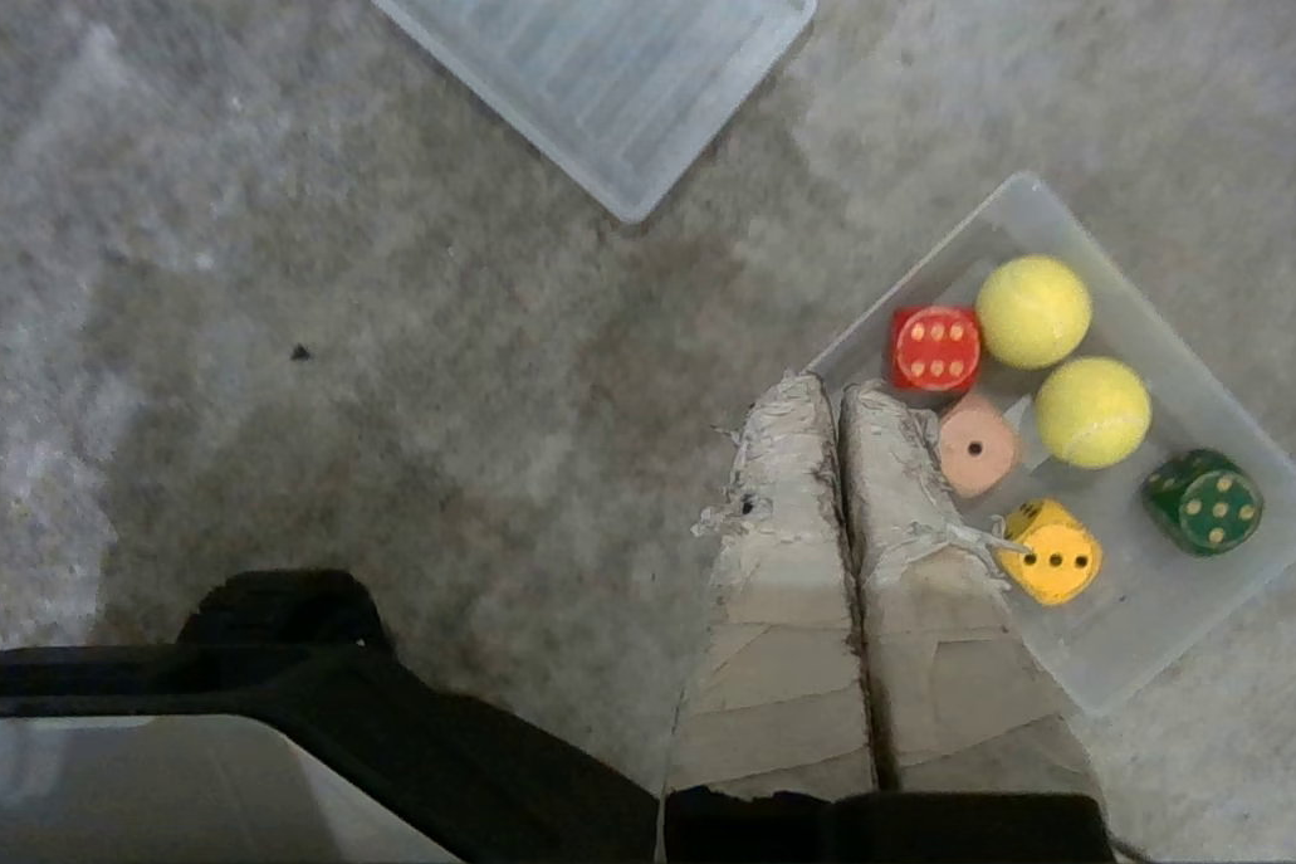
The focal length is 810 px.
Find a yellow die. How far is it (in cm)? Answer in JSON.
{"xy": [1054, 570], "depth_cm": 46.9}
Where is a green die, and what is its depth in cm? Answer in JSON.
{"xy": [1198, 492], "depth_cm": 46.1}
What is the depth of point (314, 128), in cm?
52.1
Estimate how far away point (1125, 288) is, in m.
0.43
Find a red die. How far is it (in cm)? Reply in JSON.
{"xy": [937, 331], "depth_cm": 46.0}
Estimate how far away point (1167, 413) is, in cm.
48.7
